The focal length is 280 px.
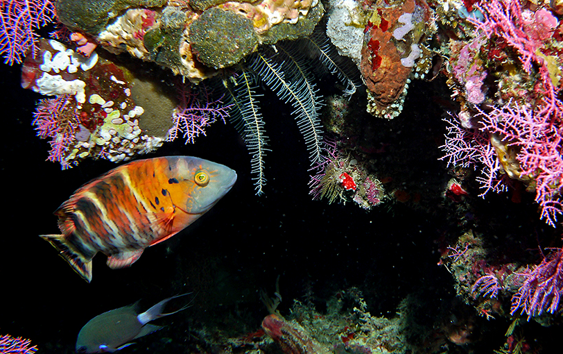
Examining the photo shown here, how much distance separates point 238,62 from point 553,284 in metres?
3.11

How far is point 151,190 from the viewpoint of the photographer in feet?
7.90

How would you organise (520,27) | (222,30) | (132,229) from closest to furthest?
1. (520,27)
2. (222,30)
3. (132,229)

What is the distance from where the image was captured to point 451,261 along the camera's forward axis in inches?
142

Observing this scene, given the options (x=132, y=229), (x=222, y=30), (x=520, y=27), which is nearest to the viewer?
(x=520, y=27)

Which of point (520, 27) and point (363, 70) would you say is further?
point (363, 70)

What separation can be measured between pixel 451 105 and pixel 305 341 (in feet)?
13.3

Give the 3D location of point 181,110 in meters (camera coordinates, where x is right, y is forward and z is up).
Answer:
(-1.09, 3.02, 0.73)

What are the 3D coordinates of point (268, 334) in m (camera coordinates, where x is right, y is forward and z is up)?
(-0.24, 5.10, -2.83)

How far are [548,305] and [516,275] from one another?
0.31 m

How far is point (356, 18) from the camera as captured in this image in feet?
8.05

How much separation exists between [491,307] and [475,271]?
1.44 ft

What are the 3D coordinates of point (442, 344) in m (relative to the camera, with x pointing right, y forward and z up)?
(2.58, 4.66, -2.70)

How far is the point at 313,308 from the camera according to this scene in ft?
19.9

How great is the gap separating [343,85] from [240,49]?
163 centimetres

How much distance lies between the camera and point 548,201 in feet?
5.46

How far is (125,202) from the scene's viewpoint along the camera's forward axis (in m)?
2.40

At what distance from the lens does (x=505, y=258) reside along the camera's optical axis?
300 cm

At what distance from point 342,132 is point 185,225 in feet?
7.89

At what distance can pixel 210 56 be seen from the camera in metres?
2.12

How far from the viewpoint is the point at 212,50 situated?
6.90 ft

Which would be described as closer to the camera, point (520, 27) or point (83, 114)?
point (520, 27)

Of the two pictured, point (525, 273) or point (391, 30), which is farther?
point (525, 273)
